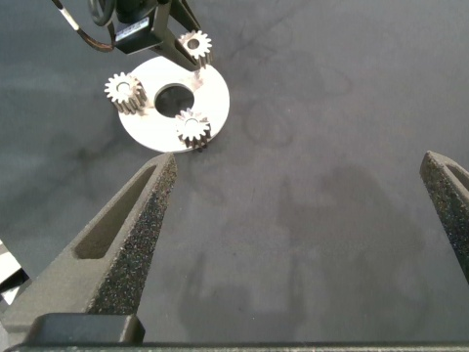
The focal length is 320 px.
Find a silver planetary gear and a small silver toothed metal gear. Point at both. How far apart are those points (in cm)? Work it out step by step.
Silver planetary gear: at (124, 91), depth ≈ 38.0 cm
Small silver toothed metal gear: at (191, 122), depth ≈ 37.8 cm
Gap across the image ≈ 9.1 cm
Depth gap = 38.0 - 37.8 = 0.2 cm
Straight-line distance = √(gap across the image² + depth gap²) = √(9.1² + 0.2²) = 9.1 cm
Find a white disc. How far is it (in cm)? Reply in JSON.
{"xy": [150, 127], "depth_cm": 39.0}
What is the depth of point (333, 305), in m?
0.35
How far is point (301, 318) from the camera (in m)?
0.34
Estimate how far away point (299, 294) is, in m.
0.35
